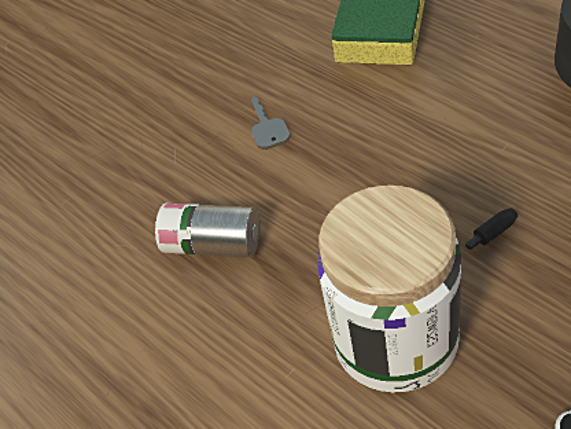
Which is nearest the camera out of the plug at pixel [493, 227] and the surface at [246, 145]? the plug at pixel [493, 227]
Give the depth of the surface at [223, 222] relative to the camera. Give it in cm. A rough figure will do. 51 centimeters
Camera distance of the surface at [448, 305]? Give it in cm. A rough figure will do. 40 centimeters
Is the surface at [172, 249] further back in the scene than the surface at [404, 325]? yes
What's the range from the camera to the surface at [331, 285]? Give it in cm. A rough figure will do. 40 centimeters
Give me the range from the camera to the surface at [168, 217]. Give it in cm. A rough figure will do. 52 centimeters
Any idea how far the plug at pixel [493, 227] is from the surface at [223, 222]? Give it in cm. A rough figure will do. 17 centimeters
